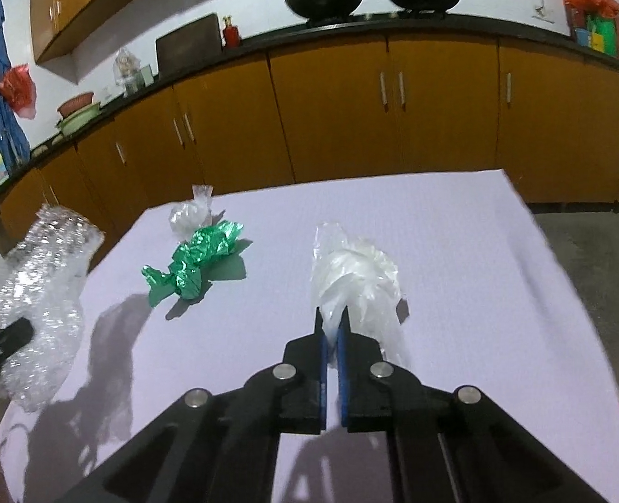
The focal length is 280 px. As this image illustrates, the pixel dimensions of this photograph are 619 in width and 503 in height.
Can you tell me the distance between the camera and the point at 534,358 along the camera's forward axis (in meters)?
0.130

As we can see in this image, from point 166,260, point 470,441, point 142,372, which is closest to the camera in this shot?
point 470,441

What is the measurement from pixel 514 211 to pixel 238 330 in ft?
0.920

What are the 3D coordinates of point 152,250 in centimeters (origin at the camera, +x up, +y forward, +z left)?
(0.1, 33.7, 21.1)

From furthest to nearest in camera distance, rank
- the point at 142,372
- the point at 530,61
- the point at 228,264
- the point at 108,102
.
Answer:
the point at 108,102 > the point at 530,61 > the point at 228,264 > the point at 142,372

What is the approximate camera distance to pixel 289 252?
0.897 feet

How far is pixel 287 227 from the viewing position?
0.307 m

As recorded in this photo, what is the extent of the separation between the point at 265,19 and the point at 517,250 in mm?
1510

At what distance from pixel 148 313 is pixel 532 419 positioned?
0.323m

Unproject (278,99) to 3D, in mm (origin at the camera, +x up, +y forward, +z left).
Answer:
(503, 844, 109)

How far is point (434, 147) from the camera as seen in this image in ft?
2.799

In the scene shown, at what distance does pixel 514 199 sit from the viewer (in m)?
0.240

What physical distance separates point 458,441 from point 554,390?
12.8cm

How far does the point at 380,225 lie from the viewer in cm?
27.5

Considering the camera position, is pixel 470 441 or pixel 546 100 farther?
pixel 546 100

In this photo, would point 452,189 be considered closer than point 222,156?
Yes

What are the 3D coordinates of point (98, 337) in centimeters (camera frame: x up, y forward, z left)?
(-9.1, 22.8, 22.6)

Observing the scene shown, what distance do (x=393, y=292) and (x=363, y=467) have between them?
99mm

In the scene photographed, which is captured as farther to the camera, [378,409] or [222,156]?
[222,156]

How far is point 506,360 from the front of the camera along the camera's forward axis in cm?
13.8

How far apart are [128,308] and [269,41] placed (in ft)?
2.781

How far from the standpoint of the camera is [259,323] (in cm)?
21.3

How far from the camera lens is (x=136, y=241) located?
1.214 ft
